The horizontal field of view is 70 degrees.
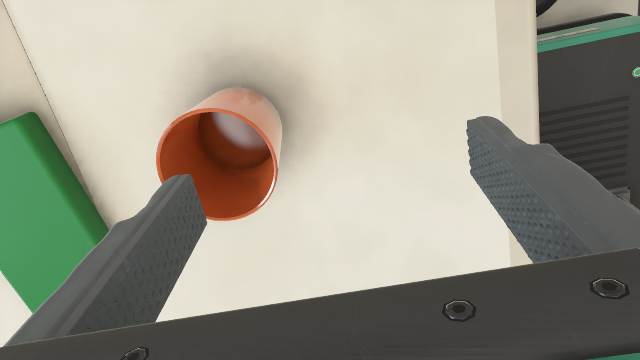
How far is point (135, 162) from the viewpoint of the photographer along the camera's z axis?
15.49 inches

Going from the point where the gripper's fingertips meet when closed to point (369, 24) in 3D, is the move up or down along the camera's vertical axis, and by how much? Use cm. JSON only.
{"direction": "up", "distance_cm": 11.5}

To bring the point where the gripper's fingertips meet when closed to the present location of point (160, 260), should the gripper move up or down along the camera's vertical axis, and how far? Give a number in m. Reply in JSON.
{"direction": "down", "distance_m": 0.028}

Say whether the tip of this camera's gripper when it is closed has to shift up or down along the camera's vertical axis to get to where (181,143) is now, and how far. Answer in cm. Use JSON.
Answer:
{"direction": "up", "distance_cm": 2.5}

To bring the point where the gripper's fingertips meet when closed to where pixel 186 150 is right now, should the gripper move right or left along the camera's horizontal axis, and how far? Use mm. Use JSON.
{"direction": "left", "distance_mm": 105}

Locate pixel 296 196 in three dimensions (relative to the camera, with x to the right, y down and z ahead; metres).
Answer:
(-0.021, 0.015, 0.403)

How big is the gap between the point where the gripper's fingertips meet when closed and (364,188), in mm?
216

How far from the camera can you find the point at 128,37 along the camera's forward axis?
35.2cm

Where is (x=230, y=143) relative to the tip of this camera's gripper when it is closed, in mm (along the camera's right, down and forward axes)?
(-77, -28, 190)

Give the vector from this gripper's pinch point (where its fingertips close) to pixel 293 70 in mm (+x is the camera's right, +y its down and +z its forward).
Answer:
(-25, -84, 174)

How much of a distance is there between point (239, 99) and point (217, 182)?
7.3 cm

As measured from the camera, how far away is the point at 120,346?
0.247ft

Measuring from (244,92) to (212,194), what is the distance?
81mm

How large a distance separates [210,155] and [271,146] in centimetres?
10.5

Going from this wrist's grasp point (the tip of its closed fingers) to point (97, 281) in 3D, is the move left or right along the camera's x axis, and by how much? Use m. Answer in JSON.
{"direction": "left", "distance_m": 0.062}

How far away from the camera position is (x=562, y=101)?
974 mm

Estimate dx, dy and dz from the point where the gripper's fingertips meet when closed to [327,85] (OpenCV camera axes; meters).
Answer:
(0.002, -0.073, 0.178)

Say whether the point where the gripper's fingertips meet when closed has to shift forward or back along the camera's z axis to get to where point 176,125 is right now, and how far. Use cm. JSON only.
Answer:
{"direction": "forward", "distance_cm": 11.4}

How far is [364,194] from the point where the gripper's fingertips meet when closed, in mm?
219

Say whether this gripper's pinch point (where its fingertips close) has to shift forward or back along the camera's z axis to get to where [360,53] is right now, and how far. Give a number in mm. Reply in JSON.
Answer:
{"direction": "forward", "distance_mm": 168}
